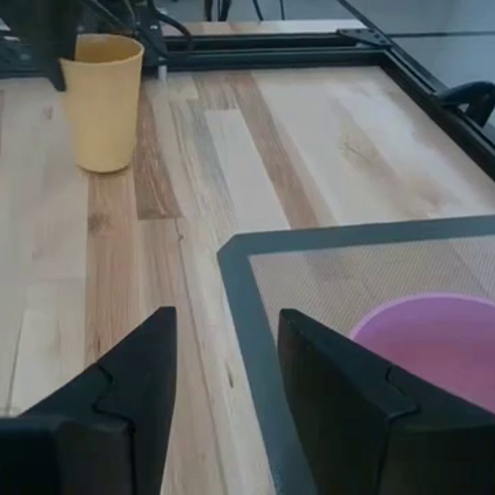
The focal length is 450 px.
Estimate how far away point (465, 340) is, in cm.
24.6
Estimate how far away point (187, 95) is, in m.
0.554
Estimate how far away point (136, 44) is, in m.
0.395
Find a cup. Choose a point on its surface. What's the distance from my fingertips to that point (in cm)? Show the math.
Where the fingertips would meet: at (230, 326), depth ~ 10.9 cm
Cup: at (101, 95), depth ~ 38.0 cm
Forward = object depth - fingertip depth = 38.0 - 10.9 = 27.1 cm
Right of the fingertips ~ -8.3 cm
Down from the fingertips ~ -15.0 cm
Distance = sqrt(forward**2 + right**2 + down**2) = sqrt(27.1**2 + (-8.3)**2 + (-15.0)**2) = 32.1 cm
